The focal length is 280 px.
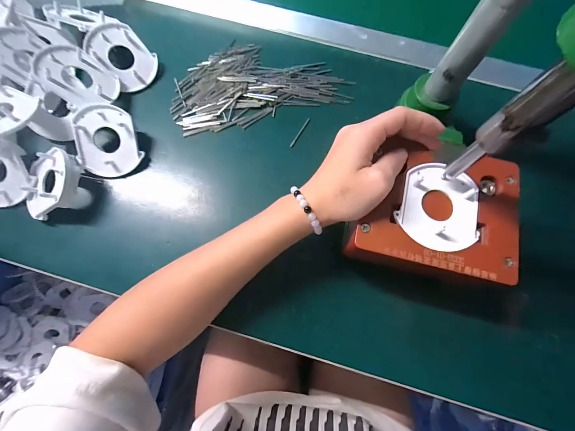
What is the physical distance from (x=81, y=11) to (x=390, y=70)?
0.38 m

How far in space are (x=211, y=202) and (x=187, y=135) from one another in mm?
85

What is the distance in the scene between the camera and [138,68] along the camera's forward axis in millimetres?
320

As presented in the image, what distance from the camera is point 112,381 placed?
0.599 ft

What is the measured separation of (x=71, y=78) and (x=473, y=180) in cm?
39.7

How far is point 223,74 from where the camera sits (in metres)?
0.33

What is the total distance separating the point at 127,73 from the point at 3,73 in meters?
0.11

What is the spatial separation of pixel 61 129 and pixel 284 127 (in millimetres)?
246

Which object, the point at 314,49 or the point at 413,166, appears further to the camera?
the point at 314,49

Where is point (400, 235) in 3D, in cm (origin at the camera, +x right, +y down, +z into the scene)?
(8.5, 1.5, 20.9)

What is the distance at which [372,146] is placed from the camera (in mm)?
199

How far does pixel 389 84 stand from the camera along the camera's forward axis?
333mm

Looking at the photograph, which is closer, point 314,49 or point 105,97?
point 105,97

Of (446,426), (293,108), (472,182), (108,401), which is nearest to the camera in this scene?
(108,401)

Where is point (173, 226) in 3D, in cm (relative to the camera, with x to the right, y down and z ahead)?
(-11.4, 1.1, 27.8)

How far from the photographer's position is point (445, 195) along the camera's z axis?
22.1 centimetres

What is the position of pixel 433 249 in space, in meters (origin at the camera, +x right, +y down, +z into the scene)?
(0.108, 0.025, 0.205)

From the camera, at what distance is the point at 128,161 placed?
0.29 meters

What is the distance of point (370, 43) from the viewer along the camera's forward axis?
0.35 meters

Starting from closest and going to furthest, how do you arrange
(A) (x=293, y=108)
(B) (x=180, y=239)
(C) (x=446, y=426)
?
1. (B) (x=180, y=239)
2. (A) (x=293, y=108)
3. (C) (x=446, y=426)

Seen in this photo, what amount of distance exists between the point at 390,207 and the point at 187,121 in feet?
0.78

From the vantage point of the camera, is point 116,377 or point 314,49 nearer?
point 116,377

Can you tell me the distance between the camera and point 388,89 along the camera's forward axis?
0.33 m
